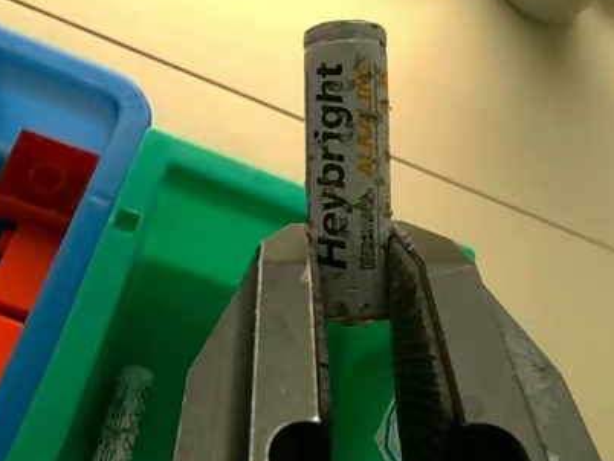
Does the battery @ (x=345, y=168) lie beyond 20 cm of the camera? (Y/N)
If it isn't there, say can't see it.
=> N
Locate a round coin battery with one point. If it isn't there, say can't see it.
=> can't see it
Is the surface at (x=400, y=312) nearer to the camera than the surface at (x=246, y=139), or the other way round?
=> The surface at (x=400, y=312)
